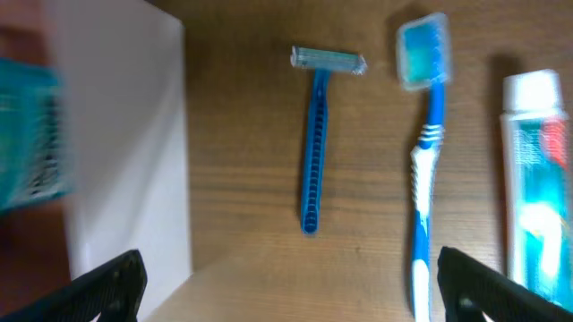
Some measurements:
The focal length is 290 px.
Relative to the toothpaste tube, is steering to the right a move away from or toward it?
[A] away from
[B] toward
=> B
If the toothpaste tube slid sideways at a constant speed, which way, left or right, would get it out of the photo later?
[A] left
[B] right
=> A
